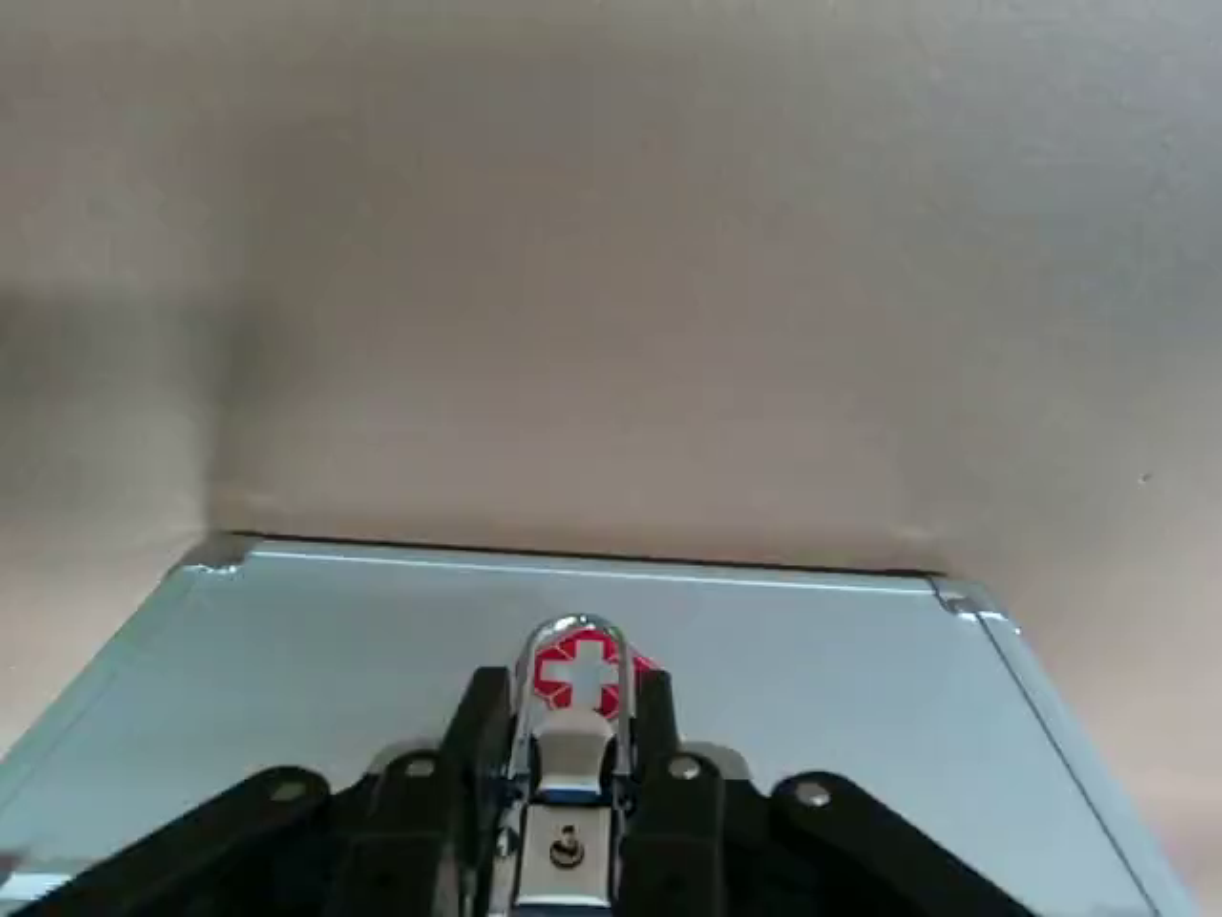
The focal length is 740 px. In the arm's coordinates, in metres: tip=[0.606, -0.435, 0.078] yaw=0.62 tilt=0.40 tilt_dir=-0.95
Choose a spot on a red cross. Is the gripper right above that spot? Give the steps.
Red cross: pixel (575, 675)
Going straight down, the gripper lands at: (575, 709)
Offset right in the picture ≈ -0.001 m
Offset up in the picture ≈ -0.010 m (measured in the arm's xy plane; from this camera angle, the point appears above the landing spot)
Picture right, in the arm's axes = (cos(yaw), sin(yaw)) = (cos(0.62), sin(0.62)) = (0.814, 0.581)
Picture up, in the arm's axes = (-sin(yaw), cos(yaw)) = (-0.581, 0.814)
Move = offset right × picture right + offset up × picture up = -0.001 × (0.814, 0.581) + (-0.010) × (-0.581, 0.814) = (0.005, -0.009) m
Goal = tip + move = (0.606, -0.435) + (0.005, -0.009) = (0.611, -0.444) m
Distance to move = √(0.005² + (-0.009)²) = 0.010 m
Lined up (within 0.02 m)? 0.010 < 0.02, so yes
